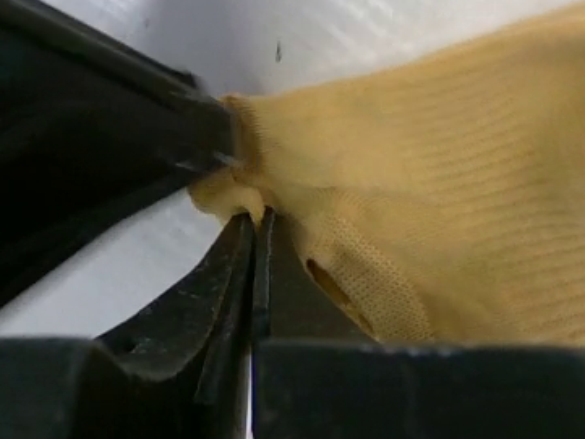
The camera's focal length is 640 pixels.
1. Give me the range from the camera to the spot at x=399, y=174. Give it in cm.
13.7 centimeters
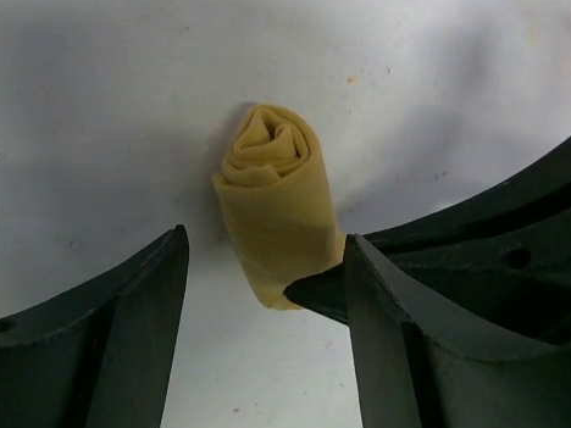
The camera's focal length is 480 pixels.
2. Give me the range from the camera to the spot at x=117, y=192. Give it in cm.
14.6 centimeters
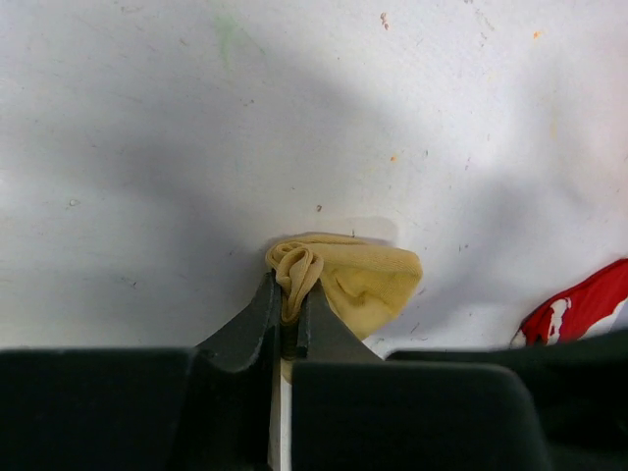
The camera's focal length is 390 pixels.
3. Give me the range from the camera to the spot at x=363, y=72. Give it in cm.
14.8 centimeters
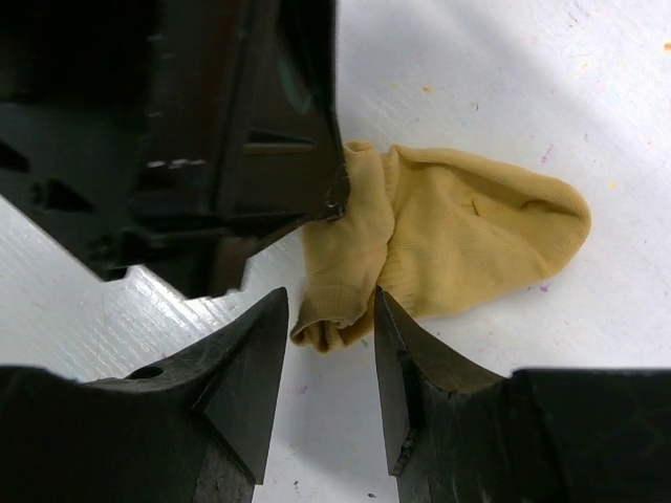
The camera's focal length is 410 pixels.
4. Give me the range from the camera to the spot at x=589, y=99. Give it in cm.
17.6 centimeters
